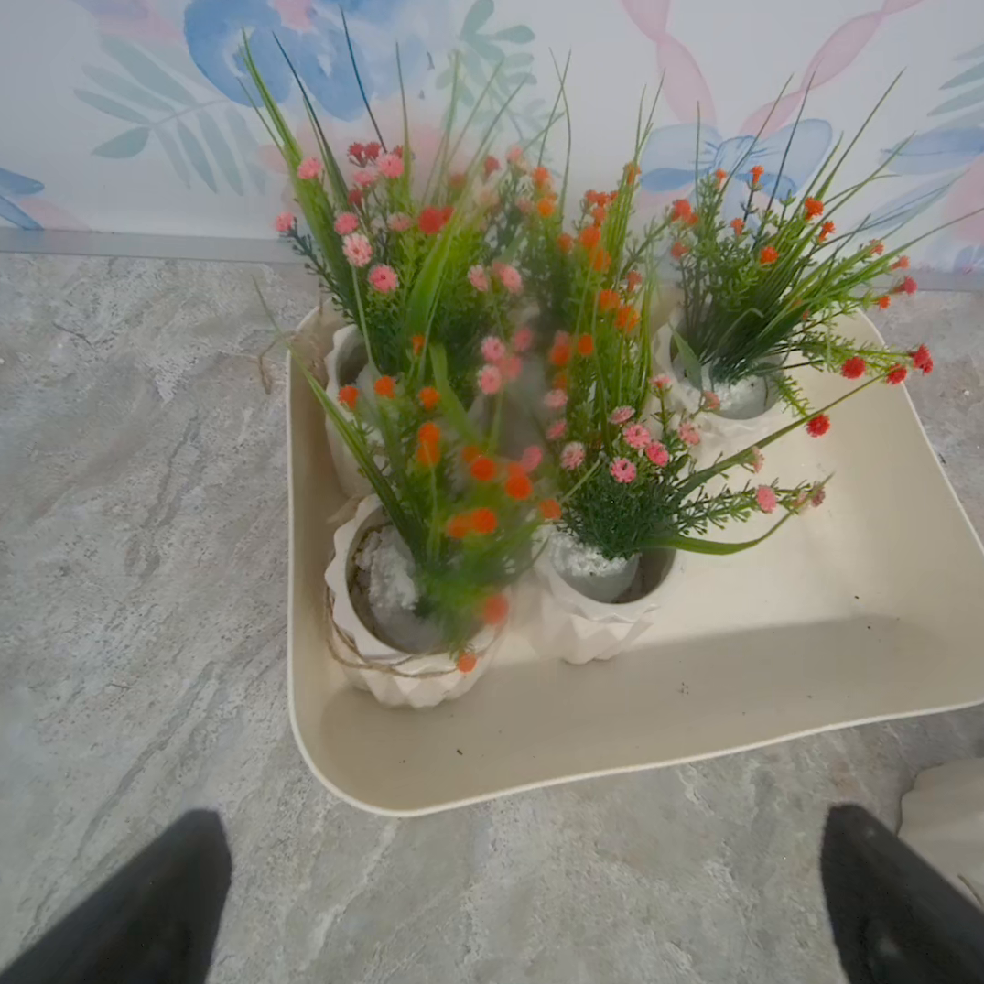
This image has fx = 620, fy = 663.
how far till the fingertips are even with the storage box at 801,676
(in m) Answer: 0.215 meters
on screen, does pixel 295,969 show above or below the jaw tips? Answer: Below
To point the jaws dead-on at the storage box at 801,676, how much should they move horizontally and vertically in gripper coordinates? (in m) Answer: Right by 0.164 meters, down by 0.174 meters
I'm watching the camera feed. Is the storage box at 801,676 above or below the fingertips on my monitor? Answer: Above
